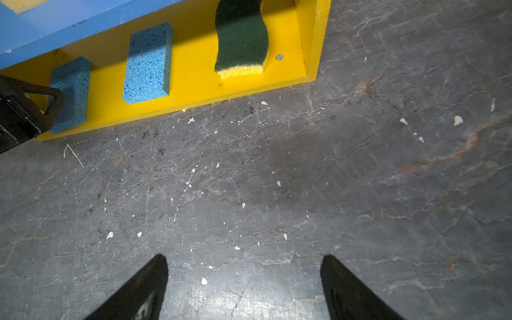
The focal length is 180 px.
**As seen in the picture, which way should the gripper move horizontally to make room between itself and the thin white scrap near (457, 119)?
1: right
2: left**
2

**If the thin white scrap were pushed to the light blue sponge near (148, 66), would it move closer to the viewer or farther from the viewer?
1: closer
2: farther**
2

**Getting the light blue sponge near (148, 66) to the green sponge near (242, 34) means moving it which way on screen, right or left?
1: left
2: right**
2

